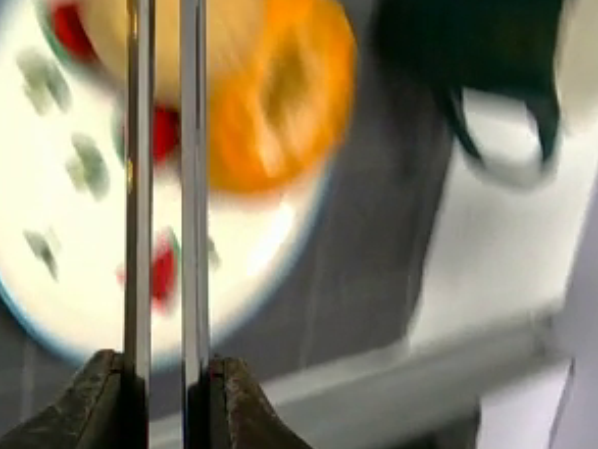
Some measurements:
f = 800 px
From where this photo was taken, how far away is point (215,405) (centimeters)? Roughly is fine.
about 11 cm

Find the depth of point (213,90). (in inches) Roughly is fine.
about 13 in

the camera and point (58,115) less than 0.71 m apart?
yes

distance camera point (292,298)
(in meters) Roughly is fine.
about 0.46 m

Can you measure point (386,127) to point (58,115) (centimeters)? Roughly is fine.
about 23 cm

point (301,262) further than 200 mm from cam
yes

